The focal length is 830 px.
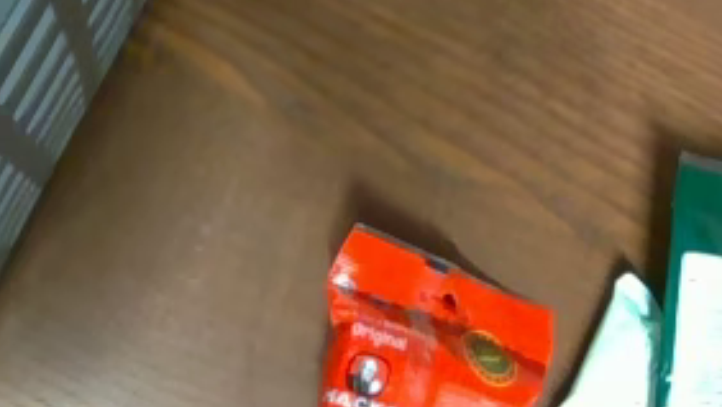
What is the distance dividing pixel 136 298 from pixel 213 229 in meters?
0.045

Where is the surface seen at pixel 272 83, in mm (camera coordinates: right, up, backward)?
(-42, 58, -392)

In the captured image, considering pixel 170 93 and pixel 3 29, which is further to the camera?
pixel 170 93

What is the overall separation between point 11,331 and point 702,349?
0.302m

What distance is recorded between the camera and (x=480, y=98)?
0.410 m

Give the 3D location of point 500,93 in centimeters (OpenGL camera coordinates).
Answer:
(6.9, 5.5, -41.2)

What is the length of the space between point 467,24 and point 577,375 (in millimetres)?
177

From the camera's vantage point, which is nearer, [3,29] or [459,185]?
[3,29]

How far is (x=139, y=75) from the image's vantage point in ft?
1.250

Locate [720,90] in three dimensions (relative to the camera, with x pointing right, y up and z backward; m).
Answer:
(0.188, 0.060, -0.434)

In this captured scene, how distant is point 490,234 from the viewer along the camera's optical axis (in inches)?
15.87

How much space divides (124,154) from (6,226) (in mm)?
88

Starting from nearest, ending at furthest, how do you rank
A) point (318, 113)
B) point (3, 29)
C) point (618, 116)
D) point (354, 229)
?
point (3, 29) < point (354, 229) < point (318, 113) < point (618, 116)

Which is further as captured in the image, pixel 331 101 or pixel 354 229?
pixel 331 101

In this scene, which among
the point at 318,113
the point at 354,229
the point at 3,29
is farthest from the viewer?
the point at 318,113

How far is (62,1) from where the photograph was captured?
212mm

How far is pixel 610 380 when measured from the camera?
390mm

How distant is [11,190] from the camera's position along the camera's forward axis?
271 millimetres

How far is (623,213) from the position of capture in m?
0.416

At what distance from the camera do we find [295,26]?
397mm

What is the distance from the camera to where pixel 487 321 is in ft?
1.264

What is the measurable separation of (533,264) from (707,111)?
0.416 feet
